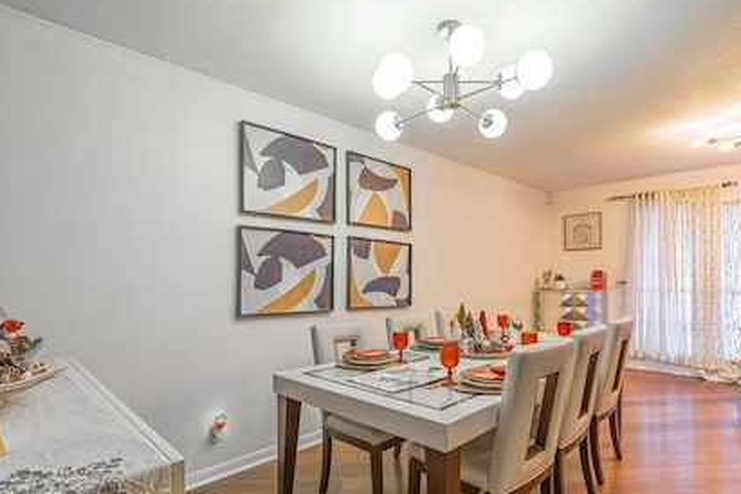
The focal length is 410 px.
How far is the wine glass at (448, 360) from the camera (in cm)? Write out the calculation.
Opposite edges: (449, 340), (449, 385)
Real span ≈ 18.7 cm
Span in the image = 385 - 340 = 45 px
Depth = focal length * real span / span in the image = 410 * 18.7 / 45 = 170.4 cm
